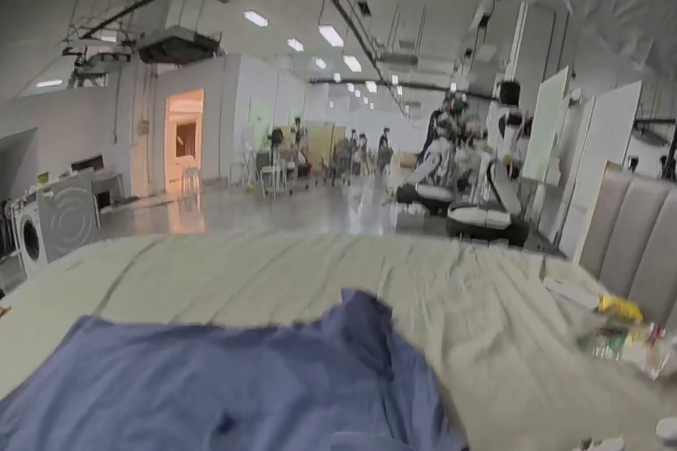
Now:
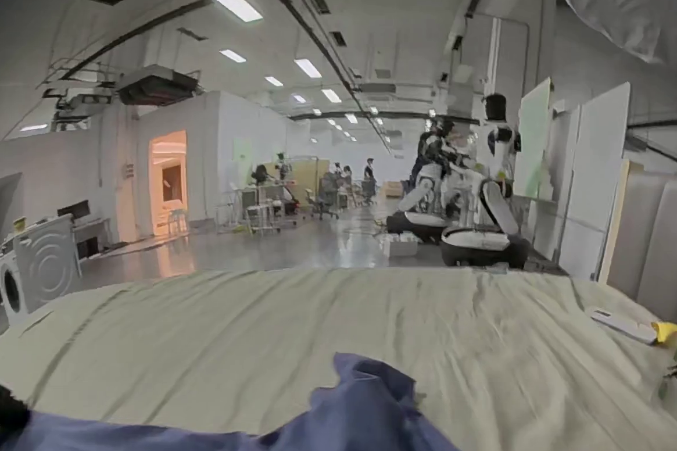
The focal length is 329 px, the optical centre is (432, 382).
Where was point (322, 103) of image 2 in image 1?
[343, 70]
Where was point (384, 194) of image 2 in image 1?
[399, 164]
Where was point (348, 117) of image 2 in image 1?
[368, 85]
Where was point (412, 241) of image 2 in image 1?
[420, 213]
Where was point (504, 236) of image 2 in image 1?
[506, 215]
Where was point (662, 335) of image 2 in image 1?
[604, 305]
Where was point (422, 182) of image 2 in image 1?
[429, 157]
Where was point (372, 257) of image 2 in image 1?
[380, 225]
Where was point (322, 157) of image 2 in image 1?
[338, 123]
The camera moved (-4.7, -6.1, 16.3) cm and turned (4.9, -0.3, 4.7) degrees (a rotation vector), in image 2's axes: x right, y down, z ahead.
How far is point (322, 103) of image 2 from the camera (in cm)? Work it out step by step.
Same point in image 1: (343, 70)
Lens distortion: too large to triangulate
Depth ≈ 476.4 cm
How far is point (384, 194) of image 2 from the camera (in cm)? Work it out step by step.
Same point in image 1: (399, 164)
Lens distortion: too large to triangulate
Depth ≈ 567.3 cm
